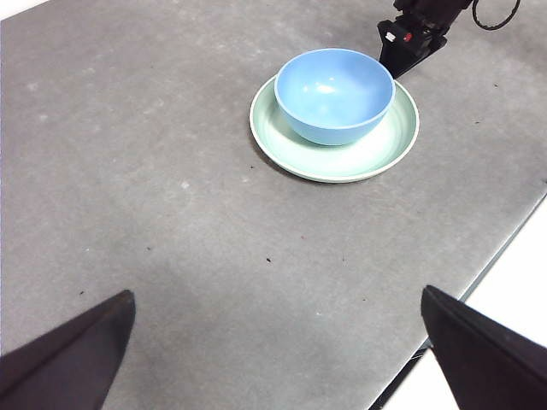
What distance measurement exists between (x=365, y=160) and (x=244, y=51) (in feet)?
0.874

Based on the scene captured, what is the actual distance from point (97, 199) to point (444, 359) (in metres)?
0.414

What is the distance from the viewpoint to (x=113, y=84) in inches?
21.29

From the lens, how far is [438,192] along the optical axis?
0.427 m

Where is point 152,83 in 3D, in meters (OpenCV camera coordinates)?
(-0.177, -0.170, 0.540)

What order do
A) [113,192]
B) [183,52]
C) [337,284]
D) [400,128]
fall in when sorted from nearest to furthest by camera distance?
[337,284], [113,192], [400,128], [183,52]

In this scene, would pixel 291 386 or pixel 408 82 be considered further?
pixel 408 82

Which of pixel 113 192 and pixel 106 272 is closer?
pixel 106 272

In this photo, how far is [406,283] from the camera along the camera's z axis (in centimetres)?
37.0

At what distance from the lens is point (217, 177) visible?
447 mm

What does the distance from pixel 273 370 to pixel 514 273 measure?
245 mm

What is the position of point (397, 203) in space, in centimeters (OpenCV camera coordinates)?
(12.7, -0.2, 42.0)

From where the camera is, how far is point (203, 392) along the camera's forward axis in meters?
0.324

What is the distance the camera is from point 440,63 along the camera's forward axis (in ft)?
1.797

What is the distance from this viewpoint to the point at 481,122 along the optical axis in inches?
19.05

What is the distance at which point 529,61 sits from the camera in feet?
1.788

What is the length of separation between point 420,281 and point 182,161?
29.3 cm

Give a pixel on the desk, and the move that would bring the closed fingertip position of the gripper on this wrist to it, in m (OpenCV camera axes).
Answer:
[172, 214], offset (-0.118, -0.020, 0.297)
